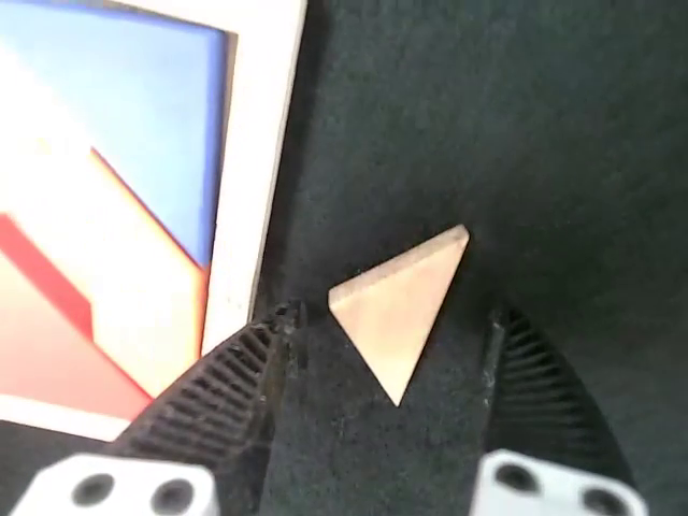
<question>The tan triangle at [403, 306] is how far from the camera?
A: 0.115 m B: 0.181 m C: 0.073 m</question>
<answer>A</answer>
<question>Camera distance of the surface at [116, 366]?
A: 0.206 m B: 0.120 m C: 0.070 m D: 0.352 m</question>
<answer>B</answer>
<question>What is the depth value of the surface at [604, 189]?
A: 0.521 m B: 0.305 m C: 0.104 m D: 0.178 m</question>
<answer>C</answer>
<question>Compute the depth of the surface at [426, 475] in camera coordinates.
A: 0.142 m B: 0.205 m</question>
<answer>A</answer>
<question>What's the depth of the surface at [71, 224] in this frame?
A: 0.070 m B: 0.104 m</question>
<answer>B</answer>
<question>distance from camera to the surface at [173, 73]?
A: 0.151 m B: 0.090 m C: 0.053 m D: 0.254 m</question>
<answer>B</answer>
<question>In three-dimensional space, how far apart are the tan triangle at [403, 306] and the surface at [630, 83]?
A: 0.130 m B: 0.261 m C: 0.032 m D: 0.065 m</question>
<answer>D</answer>
